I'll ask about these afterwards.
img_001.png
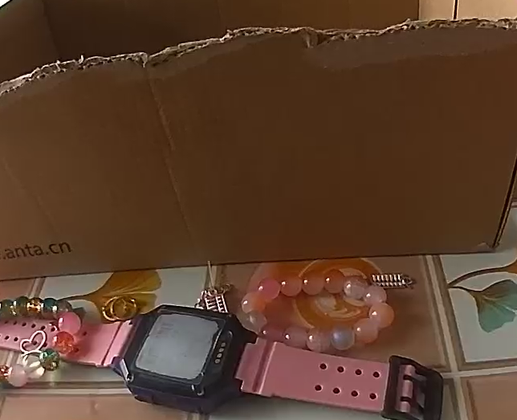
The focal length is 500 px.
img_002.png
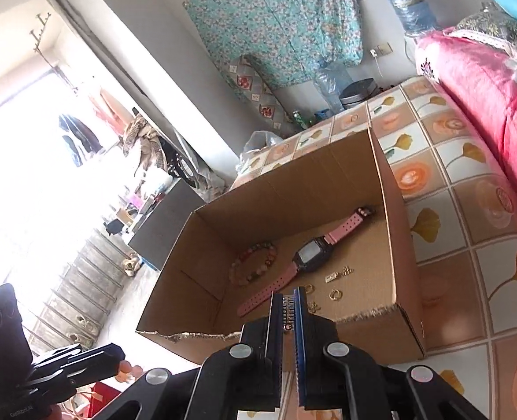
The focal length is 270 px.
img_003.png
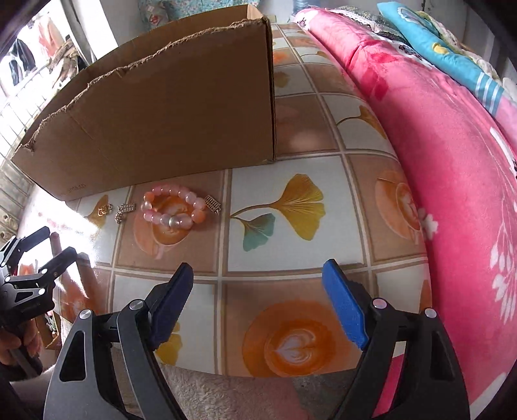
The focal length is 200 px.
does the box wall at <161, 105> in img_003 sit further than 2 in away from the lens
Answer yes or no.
Yes.
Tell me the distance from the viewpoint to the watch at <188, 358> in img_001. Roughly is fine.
~7 in.
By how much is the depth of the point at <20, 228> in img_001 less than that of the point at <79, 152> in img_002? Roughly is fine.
72 in.
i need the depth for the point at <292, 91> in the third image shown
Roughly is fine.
~8 in.
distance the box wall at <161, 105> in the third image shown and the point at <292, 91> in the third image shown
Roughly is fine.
~7 in.
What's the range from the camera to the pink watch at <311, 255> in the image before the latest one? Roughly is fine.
~13 in.
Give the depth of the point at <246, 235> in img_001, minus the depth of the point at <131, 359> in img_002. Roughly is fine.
-45 in.
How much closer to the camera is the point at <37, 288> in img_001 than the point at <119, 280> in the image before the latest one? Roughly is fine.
84 in.
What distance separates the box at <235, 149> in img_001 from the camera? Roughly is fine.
~7 in.
